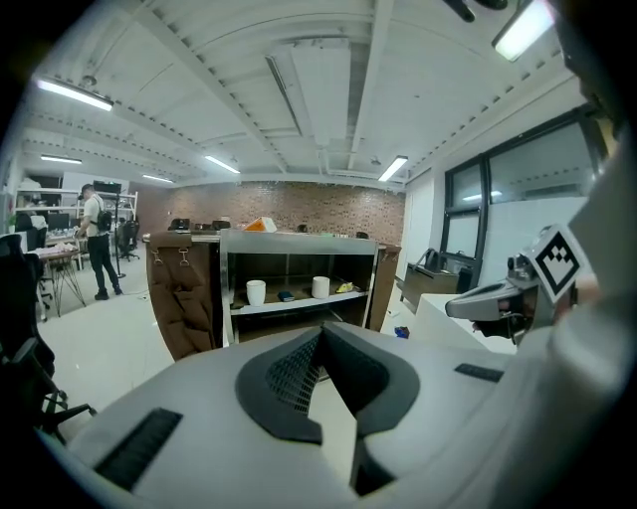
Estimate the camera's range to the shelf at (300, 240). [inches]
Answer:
22.7
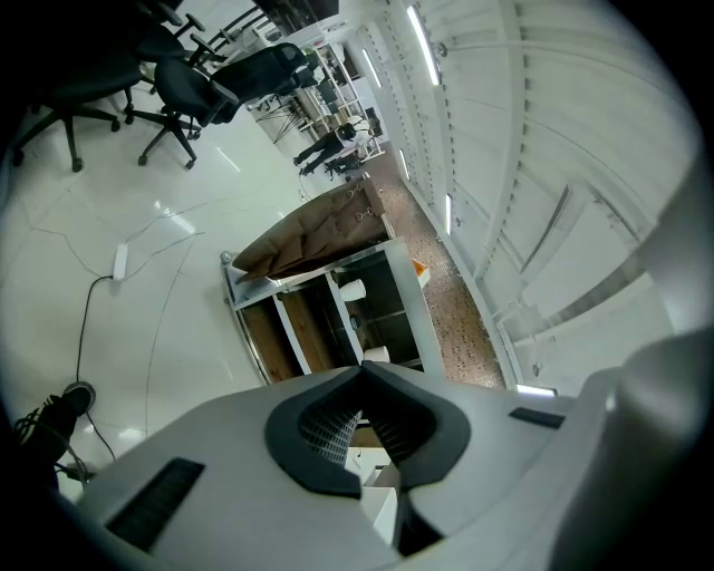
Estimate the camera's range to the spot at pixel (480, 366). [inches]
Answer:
118.4
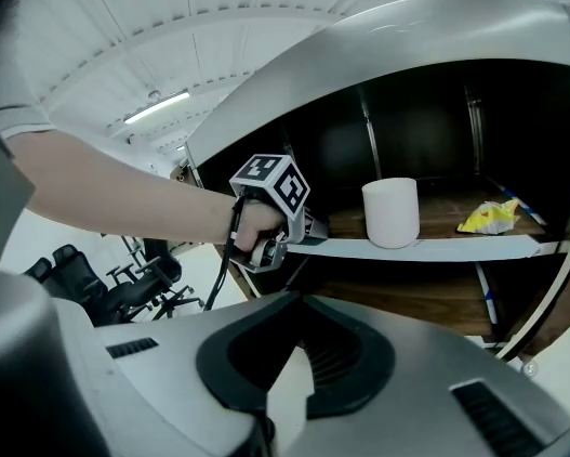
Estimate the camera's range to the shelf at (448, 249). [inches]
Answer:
6.8
